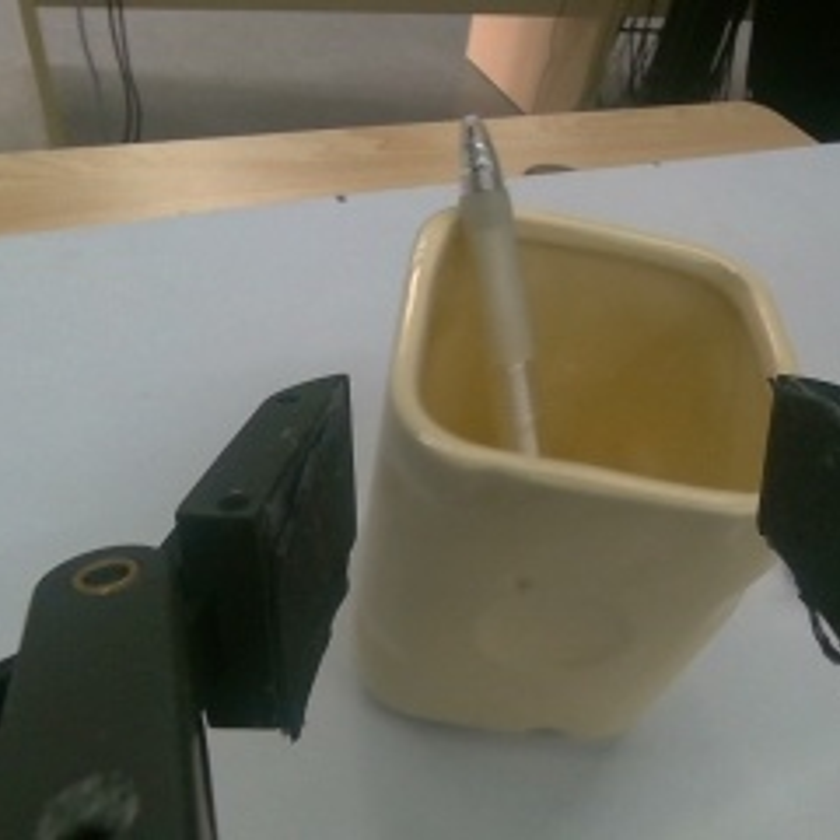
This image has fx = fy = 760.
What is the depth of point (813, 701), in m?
0.23
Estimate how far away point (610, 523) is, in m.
0.13
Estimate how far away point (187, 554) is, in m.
0.07
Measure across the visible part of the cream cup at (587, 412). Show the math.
Actual size ≈ 12.5 cm
Opposite edges: (541, 730), (614, 228)
Size in the image = √((614 − 541)² + (730 − 228)²) = 507 px
